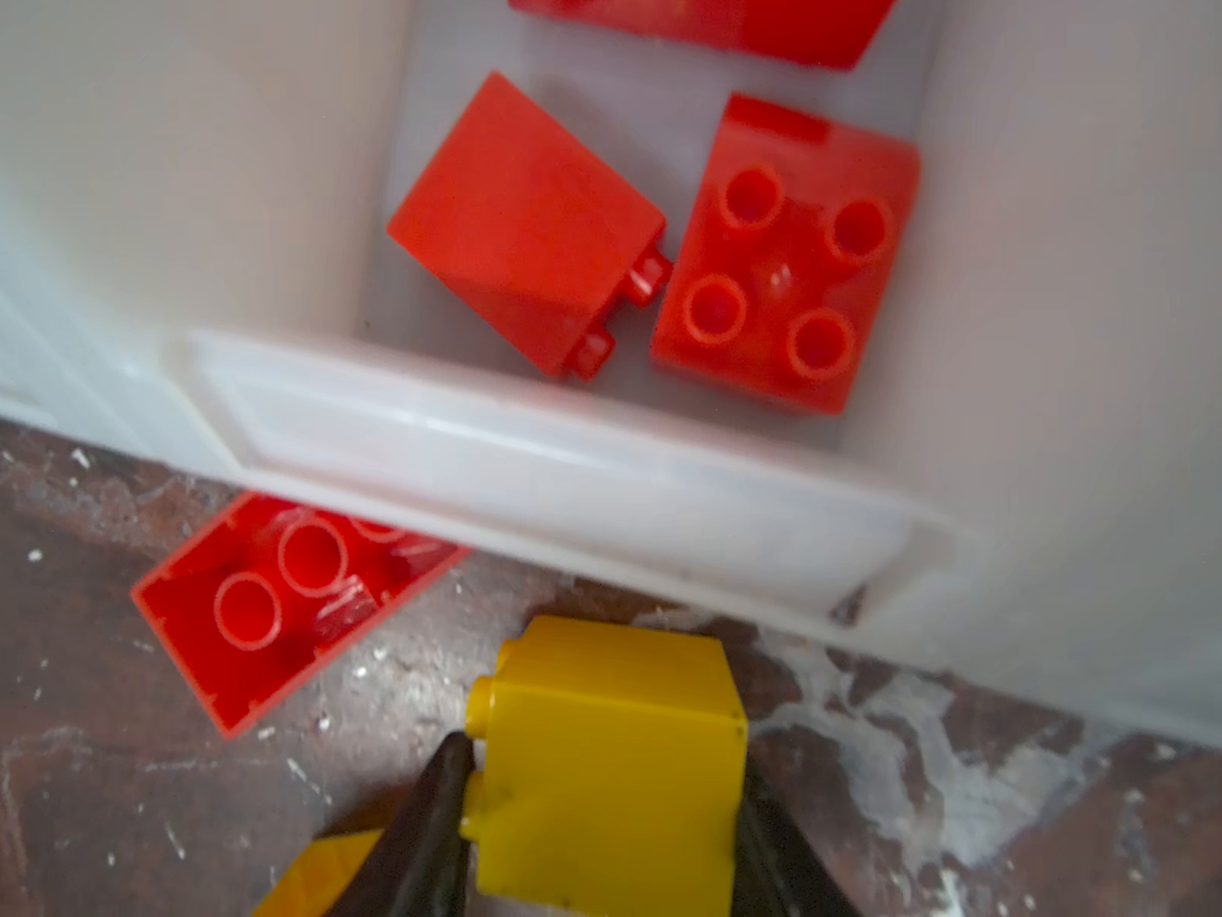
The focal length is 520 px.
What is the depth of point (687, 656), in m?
0.093
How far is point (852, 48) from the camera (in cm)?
8.6
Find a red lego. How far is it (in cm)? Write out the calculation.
Pixel: (529, 227)
Opposite edges: (437, 150), (617, 304)
Size in the image = sqrt((617 - 437)^2 + (304 - 150)^2) = 237 px
Physical size: about 4.0 cm
Depth = focal length * physical size / size in the image = 520 * 4.0 / 237 = 8.8 cm
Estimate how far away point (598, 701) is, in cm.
7.7
